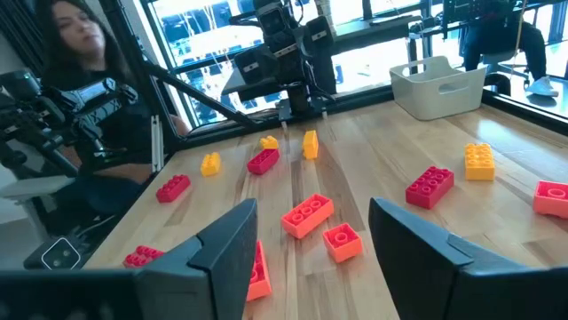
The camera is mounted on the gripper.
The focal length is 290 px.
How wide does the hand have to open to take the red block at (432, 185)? About 3.5 cm.
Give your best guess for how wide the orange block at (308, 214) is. Close to 3.5 cm.
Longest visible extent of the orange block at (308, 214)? That's around 6.9 cm.
